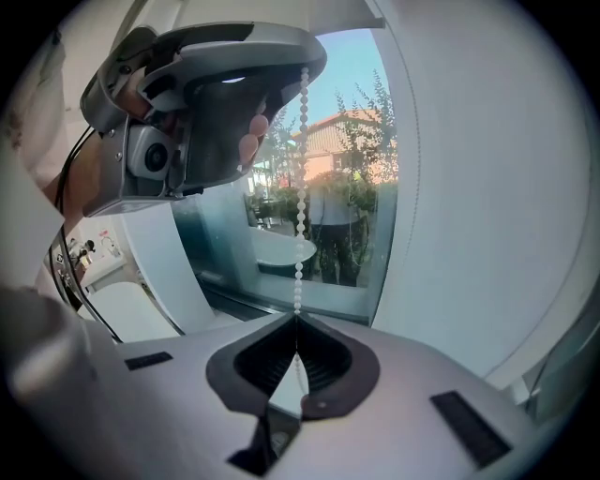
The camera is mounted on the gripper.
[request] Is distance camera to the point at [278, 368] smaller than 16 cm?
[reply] yes
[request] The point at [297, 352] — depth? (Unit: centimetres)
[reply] 10 cm
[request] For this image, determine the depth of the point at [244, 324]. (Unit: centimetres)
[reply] 8 cm
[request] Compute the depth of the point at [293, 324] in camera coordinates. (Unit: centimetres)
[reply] 9 cm
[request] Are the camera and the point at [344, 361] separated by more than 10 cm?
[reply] no
